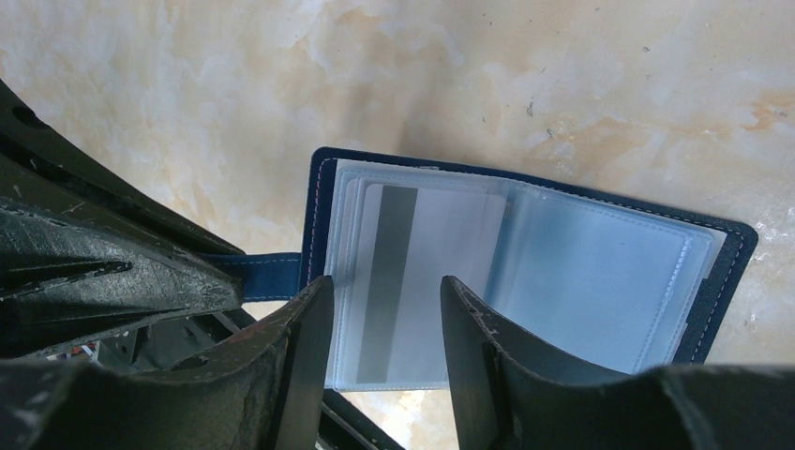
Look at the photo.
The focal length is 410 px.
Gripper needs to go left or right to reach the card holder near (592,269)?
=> Right
